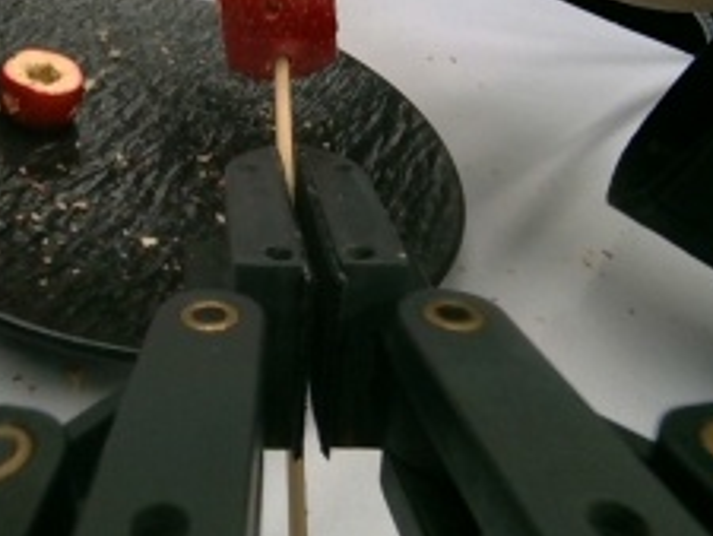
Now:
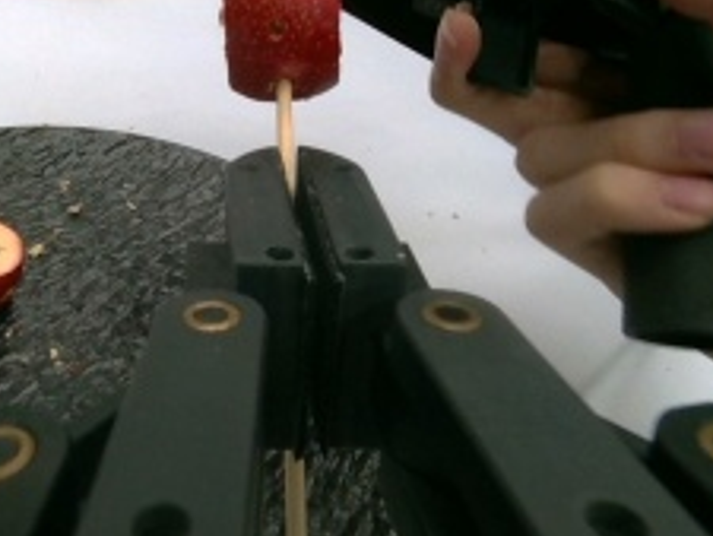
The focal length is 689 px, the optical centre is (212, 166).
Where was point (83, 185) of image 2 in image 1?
[120, 34]
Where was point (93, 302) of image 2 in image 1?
[145, 122]
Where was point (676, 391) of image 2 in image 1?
hidden
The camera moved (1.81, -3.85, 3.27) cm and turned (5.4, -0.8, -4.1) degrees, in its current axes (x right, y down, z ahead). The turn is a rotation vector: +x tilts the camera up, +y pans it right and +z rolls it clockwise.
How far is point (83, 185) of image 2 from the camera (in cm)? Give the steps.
Same point in image 1: (120, 34)
Lens distortion: small
Corrected for the turn = (120, 34) rotated by (-5.4, 0.8, 4.1) degrees = (138, 95)
Shift in y = 95 - 185 = -90 px
Pixels from centre = 95 - 166 = -71 px
Depth = (focal length × move down - pixels from centre × move ahead) / shift = (689 × (-3.85) - (-71) × 3.27) / (-90) = (-2652.65 - (-232.17)) / (-90) = -2420.48 / (-90) = 26.9 cm
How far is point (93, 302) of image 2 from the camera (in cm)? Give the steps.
Same point in image 1: (145, 122)
Lens distortion: small
Corrected for the turn = (145, 122) rotated by (-5.4, 0.8, 4.1) degrees = (156, 183)
Shift in y = 183 - 302 = -119 px
Pixels from centre = 183 - 166 = 17 px
Depth = (focal length × move down - pixels from centre × move ahead) / shift = (689 × (-3.85) - 17 × 3.27) / (-119) = (-2652.65 - 55.59) / (-119) = -2708.24 / (-119) = 22.8 cm
